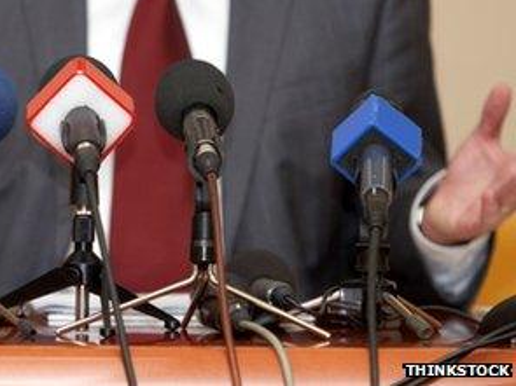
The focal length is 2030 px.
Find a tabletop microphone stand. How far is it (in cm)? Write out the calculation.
Location: (200, 273)
Opposite edges: (56, 332), (326, 332)
Apparent size = 326 - 56 = 270 px
Actual size ≈ 20.7 cm
Depth = focal length · actual size / apparent size = 2030 · 20.7 / 270 = 155.6 cm
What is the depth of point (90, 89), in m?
1.600
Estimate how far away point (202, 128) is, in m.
1.559
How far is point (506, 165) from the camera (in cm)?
195.3
